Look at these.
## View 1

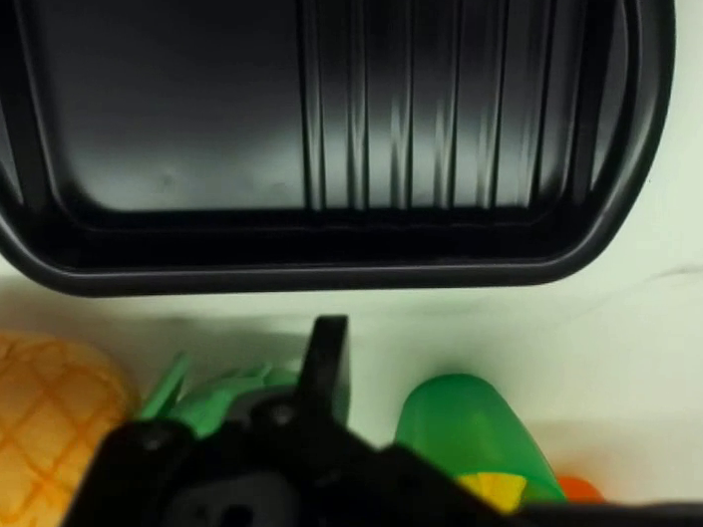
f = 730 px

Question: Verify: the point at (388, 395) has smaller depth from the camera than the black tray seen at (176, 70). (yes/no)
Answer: No.

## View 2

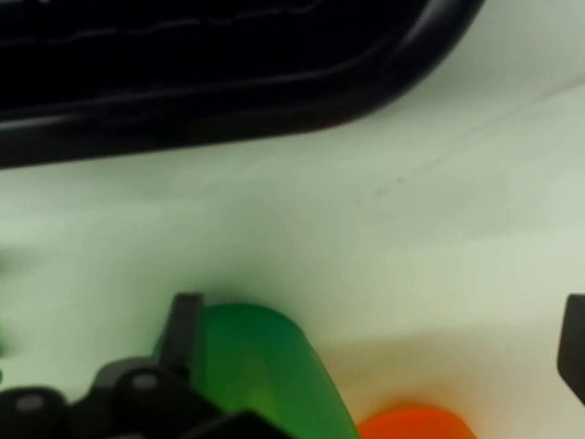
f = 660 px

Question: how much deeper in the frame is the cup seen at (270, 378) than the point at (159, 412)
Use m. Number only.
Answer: 0.057

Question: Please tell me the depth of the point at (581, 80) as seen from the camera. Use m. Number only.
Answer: 0.164

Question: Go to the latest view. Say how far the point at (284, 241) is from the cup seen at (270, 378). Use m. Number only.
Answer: 0.038

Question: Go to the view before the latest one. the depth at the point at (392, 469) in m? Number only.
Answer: 0.095

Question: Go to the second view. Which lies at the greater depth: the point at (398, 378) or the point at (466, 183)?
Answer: point at (398, 378)

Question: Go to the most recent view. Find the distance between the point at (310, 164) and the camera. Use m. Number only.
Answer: 0.167

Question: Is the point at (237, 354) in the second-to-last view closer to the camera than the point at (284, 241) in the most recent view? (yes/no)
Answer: No.

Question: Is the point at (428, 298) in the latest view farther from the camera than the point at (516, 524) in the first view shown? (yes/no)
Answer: Yes.

